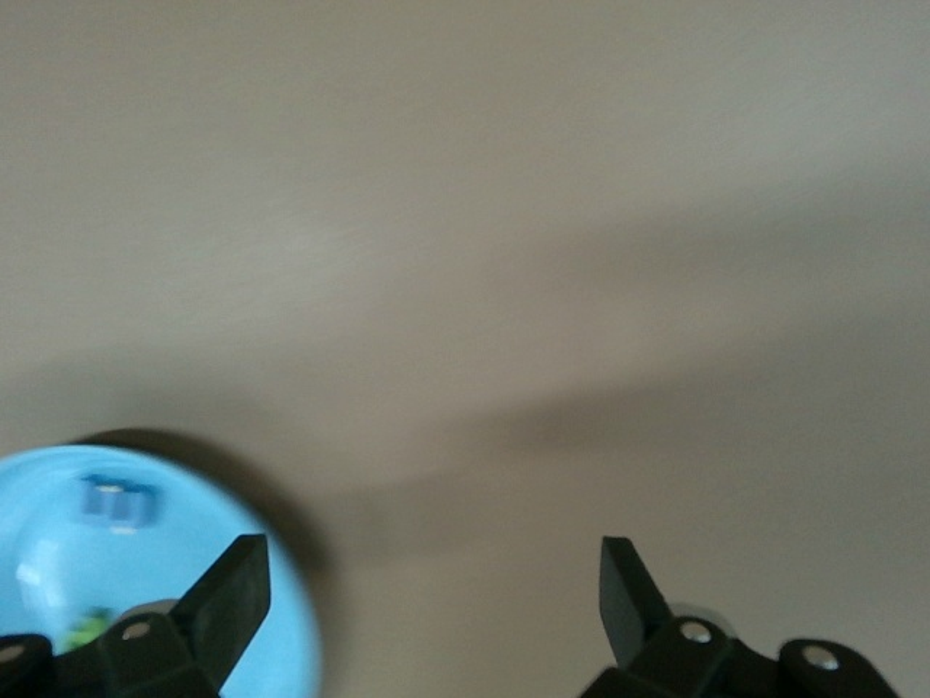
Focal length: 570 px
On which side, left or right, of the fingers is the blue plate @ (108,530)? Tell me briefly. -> Hmm, left.
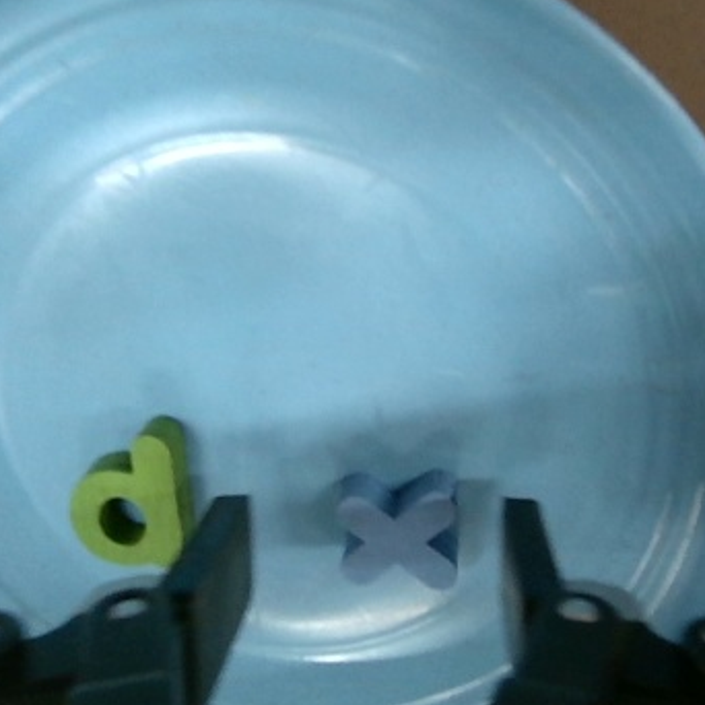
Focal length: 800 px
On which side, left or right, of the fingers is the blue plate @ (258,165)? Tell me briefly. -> Hmm, left.
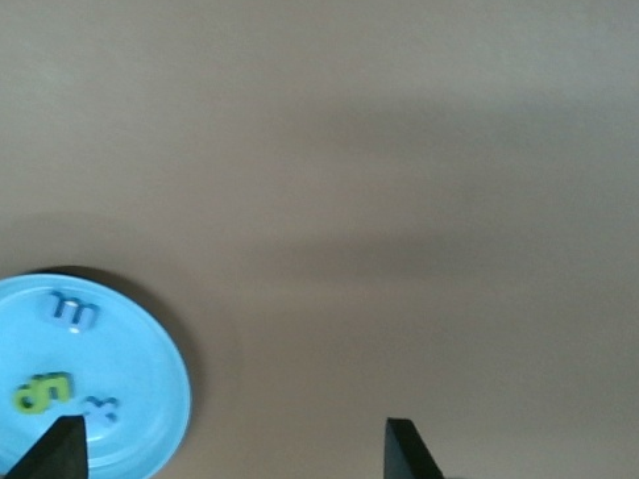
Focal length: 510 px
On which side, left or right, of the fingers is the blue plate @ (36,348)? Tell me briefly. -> Hmm, left.
